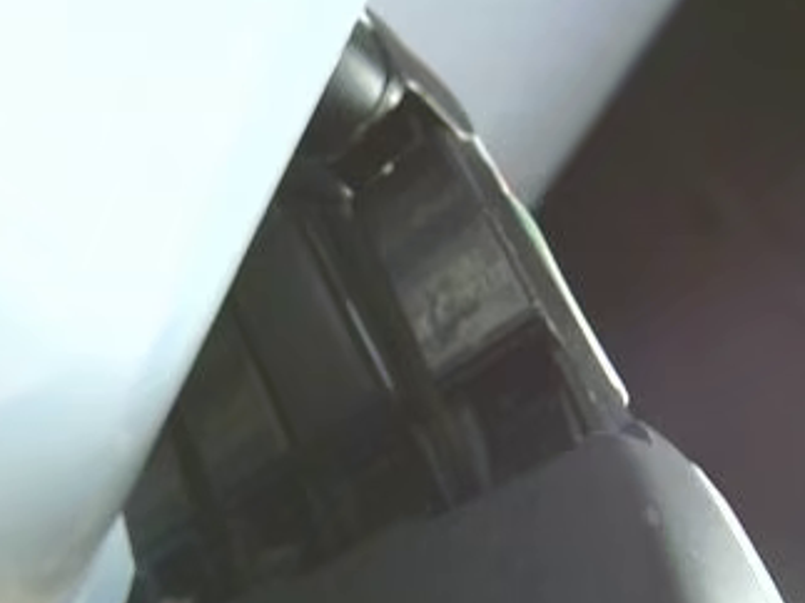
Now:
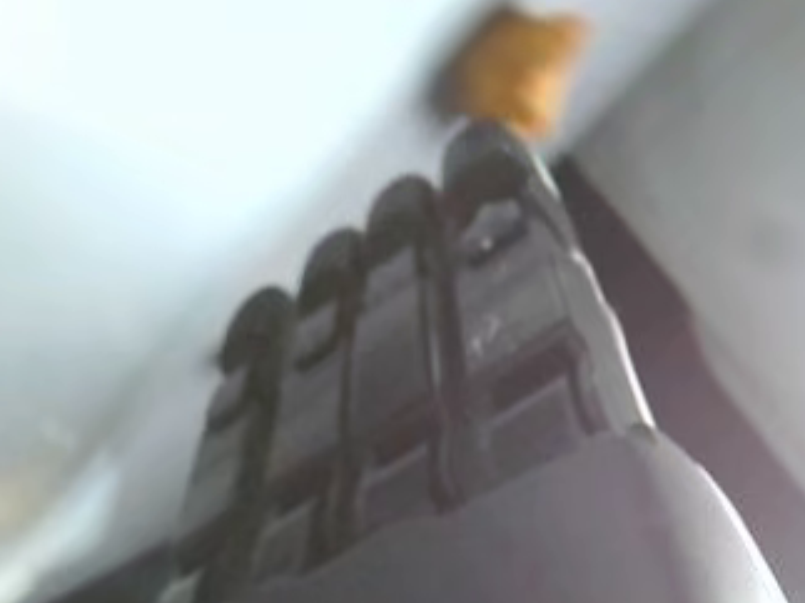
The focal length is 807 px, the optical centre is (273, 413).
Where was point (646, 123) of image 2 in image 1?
out of view
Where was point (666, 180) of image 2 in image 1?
out of view
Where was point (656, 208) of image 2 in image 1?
out of view
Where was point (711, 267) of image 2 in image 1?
out of view
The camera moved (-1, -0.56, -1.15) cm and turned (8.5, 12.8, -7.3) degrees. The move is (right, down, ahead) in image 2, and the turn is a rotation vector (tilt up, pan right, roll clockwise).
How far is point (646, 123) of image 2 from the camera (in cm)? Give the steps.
Match in image 1: out of view, so can't triangulate
Depth by eye ≈ 42.1 cm
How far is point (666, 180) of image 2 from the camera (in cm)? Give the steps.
Match in image 1: out of view, so can't triangulate
Depth by eye ≈ 43.0 cm
